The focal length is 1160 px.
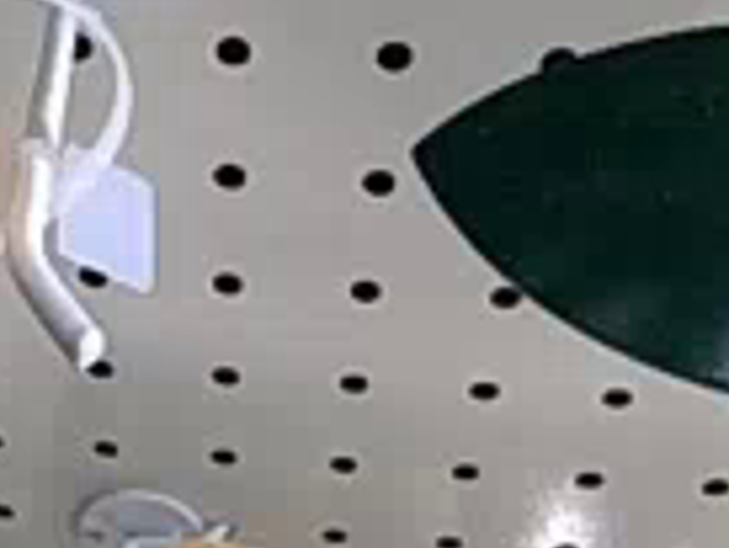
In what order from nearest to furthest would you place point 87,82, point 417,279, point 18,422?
point 87,82, point 417,279, point 18,422

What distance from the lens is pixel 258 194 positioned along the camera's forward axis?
23.1 centimetres

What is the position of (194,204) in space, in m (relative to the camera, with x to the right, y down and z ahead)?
(-0.035, -0.014, 0.232)

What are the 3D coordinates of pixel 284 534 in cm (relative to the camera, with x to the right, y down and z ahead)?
(-2.2, 6.8, 30.9)

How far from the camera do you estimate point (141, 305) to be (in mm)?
251

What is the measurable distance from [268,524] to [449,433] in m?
0.057

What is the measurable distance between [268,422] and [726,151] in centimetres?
16.6

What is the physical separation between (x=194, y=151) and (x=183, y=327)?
0.160 feet

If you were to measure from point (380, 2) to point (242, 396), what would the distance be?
0.107 meters

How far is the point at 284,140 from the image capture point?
0.729 feet

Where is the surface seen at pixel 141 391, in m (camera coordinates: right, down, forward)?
(-0.053, 0.028, 0.269)

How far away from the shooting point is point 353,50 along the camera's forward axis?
0.687 ft

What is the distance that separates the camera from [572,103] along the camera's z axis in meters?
0.131

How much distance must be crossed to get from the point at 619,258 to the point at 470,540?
0.179 metres

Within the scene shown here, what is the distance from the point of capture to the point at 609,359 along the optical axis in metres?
0.266

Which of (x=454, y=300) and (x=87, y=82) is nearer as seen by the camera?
(x=87, y=82)

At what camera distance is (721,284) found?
0.146 meters

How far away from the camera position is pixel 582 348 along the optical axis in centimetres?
26.4

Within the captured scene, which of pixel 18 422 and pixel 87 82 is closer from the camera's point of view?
pixel 87 82

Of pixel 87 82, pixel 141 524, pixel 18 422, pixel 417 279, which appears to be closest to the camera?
pixel 87 82

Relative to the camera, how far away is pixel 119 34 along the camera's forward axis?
0.670 feet

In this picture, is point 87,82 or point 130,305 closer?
point 87,82

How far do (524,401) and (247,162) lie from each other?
0.091 meters
